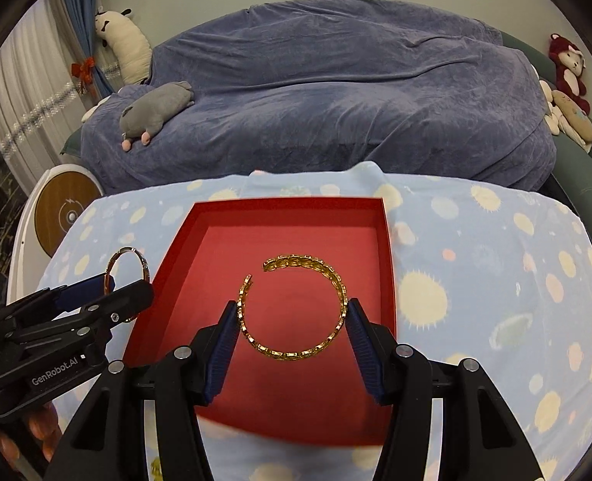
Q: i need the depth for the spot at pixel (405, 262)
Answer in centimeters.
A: 24.4
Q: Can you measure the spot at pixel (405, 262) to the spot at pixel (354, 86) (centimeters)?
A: 85.5
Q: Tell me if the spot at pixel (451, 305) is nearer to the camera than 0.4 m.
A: yes
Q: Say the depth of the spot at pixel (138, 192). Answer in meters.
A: 0.457
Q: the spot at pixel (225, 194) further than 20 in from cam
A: no
